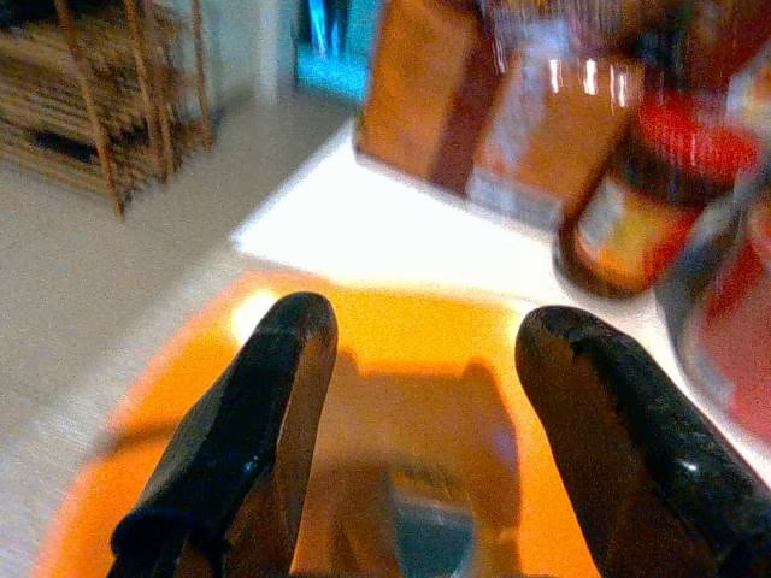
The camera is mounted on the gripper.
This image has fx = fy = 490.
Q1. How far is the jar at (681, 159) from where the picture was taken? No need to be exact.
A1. roughly 0.23 m

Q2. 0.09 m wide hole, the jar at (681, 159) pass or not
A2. yes

